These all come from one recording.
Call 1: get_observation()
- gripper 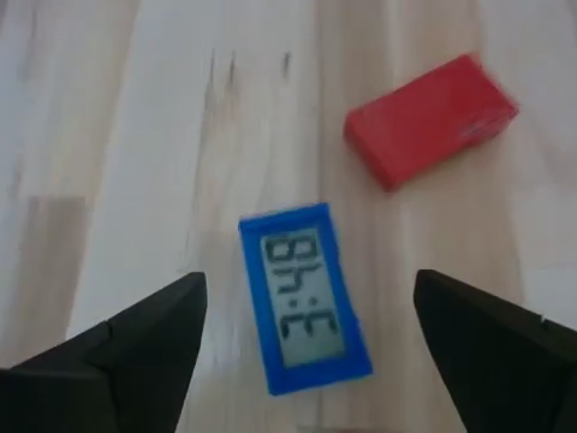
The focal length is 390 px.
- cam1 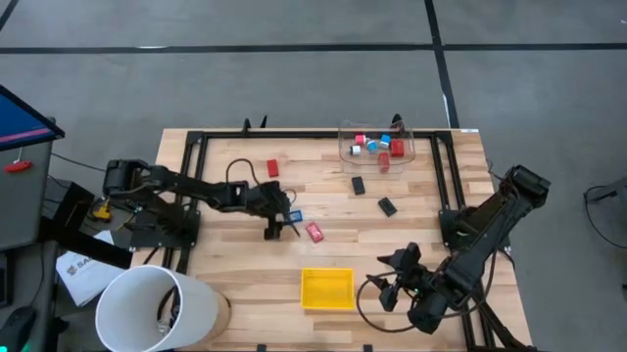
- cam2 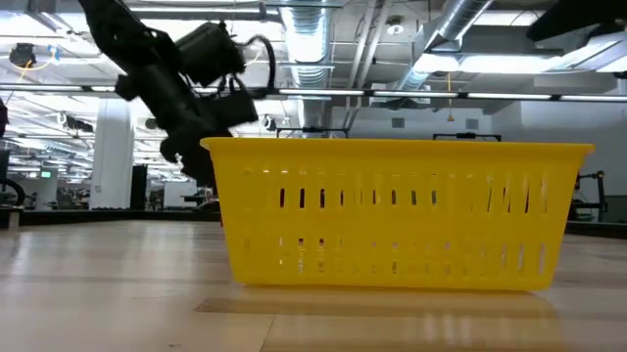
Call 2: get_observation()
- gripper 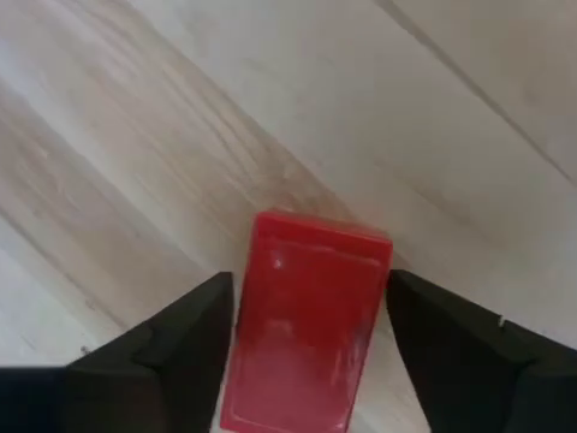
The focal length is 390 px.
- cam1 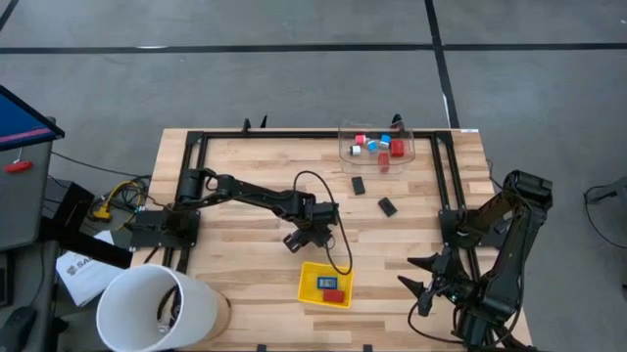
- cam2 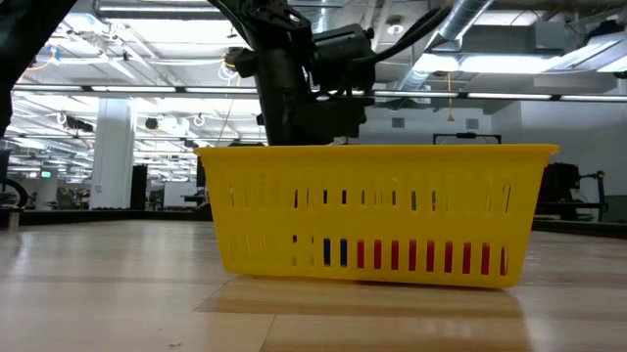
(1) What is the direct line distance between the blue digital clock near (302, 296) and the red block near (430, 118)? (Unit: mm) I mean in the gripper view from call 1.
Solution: 88
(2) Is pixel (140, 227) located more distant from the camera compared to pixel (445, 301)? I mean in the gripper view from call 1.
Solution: Yes.
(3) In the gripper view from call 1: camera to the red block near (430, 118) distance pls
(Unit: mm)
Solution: 158
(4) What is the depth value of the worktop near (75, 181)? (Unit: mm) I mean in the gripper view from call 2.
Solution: 121
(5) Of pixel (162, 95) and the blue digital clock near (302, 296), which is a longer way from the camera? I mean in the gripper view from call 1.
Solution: pixel (162, 95)
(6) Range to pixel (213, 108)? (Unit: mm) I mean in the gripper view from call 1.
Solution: 184
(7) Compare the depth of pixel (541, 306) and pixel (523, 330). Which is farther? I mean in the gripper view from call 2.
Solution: pixel (541, 306)
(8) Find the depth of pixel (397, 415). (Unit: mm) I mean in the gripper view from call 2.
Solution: 117
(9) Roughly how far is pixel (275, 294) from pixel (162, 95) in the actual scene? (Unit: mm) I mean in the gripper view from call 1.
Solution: 115
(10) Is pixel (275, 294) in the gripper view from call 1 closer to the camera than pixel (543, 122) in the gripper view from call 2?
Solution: No.
